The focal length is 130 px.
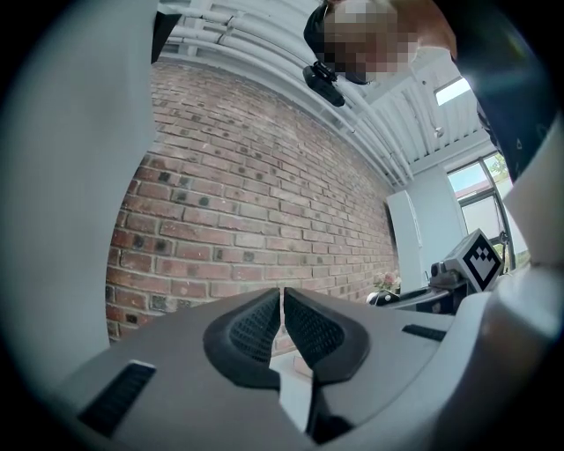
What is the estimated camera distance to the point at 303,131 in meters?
0.974

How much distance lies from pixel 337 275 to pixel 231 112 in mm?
1150

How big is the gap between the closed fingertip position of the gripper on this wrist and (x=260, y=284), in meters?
0.418

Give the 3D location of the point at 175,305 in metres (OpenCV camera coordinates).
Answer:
(-0.334, 0.255, 0.314)

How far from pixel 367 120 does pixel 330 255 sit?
1.796 meters

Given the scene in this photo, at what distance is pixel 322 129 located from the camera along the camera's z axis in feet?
4.026

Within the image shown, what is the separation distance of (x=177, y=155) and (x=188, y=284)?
492mm

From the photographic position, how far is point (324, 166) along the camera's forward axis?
978 mm

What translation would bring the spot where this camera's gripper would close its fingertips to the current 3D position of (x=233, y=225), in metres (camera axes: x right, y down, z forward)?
(-0.192, -0.050, 0.372)

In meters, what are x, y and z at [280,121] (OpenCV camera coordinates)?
(-0.012, -0.754, 0.842)

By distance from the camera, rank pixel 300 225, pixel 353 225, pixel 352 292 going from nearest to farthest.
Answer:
pixel 300 225, pixel 352 292, pixel 353 225

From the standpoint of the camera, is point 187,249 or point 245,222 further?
point 245,222

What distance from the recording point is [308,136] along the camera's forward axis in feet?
3.247

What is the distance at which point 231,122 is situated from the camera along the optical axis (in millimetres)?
601

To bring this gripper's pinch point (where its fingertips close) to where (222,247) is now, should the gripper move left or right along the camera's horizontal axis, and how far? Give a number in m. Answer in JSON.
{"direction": "left", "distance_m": 0.219}

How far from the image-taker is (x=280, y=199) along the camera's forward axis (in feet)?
2.099

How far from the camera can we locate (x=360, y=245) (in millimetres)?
970

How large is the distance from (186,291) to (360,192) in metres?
1.549

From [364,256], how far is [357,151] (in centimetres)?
154.9

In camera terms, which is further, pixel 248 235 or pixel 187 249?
pixel 248 235

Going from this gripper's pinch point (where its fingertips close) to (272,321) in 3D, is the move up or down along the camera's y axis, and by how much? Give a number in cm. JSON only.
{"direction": "down", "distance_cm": 2.1}

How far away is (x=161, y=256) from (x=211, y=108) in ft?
2.562

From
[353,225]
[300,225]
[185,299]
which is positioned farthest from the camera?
[353,225]

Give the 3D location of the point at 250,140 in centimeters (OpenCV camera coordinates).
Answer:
(-16.9, -45.0, 63.8)

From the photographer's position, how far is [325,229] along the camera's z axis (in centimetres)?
76.9

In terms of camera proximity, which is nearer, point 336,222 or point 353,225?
point 336,222

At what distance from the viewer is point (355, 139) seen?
5.135 ft
